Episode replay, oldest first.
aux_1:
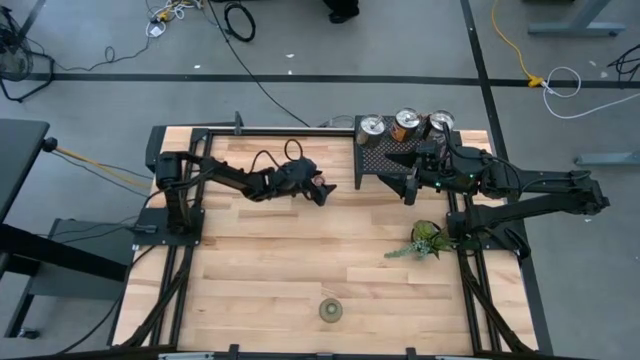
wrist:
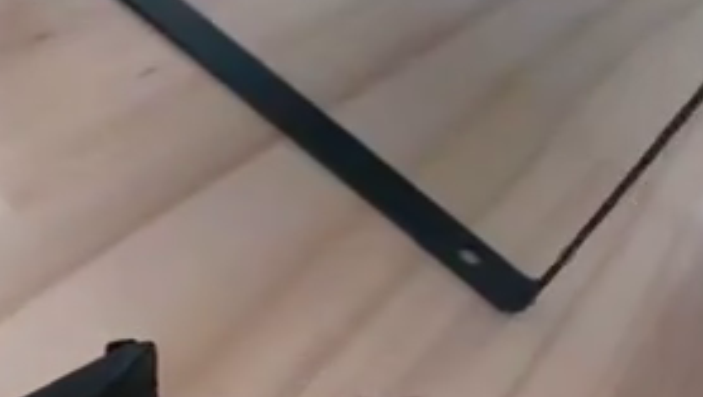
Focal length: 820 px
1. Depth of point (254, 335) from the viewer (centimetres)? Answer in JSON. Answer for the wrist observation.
{"value_cm": 19.3}
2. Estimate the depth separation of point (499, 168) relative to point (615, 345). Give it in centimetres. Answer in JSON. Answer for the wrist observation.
{"value_cm": 3.6}
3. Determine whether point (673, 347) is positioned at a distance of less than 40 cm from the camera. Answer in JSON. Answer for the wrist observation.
{"value": true}
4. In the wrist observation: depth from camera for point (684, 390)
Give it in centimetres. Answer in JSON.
{"value_cm": 22.6}
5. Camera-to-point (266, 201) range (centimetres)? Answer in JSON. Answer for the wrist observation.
{"value_cm": 22.3}
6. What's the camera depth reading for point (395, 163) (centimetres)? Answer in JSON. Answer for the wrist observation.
{"value_cm": 24.9}
